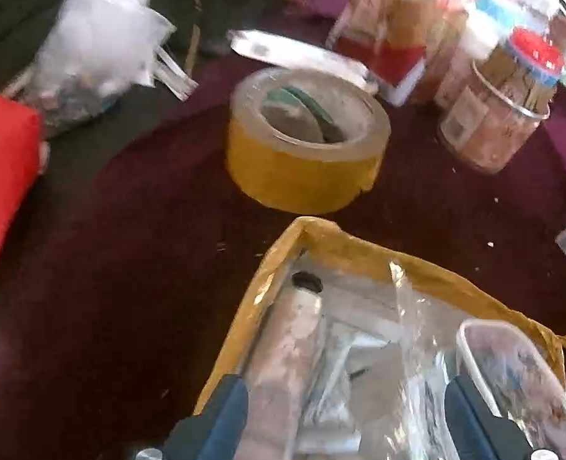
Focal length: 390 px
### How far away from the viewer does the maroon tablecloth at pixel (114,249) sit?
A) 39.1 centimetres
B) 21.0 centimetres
B

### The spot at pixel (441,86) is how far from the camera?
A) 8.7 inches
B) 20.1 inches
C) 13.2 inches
C

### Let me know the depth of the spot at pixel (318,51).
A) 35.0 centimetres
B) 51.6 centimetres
A

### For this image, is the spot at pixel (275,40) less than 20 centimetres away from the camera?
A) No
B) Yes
A

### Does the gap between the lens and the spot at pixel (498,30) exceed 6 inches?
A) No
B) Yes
B

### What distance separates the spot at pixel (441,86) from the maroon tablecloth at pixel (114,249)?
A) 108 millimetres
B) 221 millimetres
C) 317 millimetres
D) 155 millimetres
C

